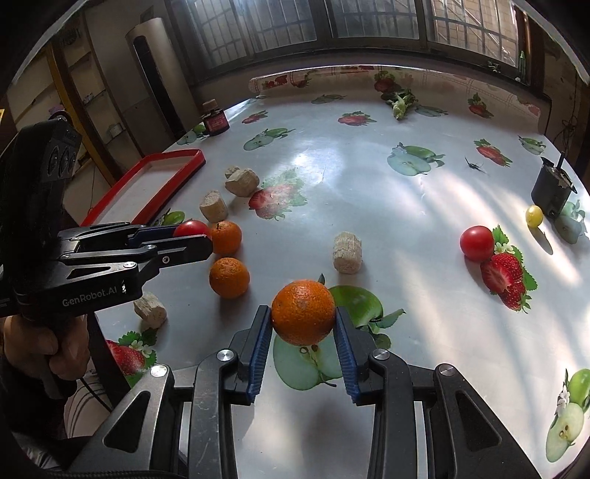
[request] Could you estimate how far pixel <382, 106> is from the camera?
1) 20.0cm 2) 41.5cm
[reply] 2
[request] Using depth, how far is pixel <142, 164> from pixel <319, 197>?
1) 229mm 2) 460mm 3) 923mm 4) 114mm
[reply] 2
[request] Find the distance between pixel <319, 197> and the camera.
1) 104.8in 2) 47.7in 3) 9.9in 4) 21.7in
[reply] 3
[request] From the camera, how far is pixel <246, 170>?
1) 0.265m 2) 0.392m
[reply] 1
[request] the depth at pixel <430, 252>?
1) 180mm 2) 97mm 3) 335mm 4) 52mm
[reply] 1
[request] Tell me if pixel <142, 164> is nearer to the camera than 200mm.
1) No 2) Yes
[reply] 1
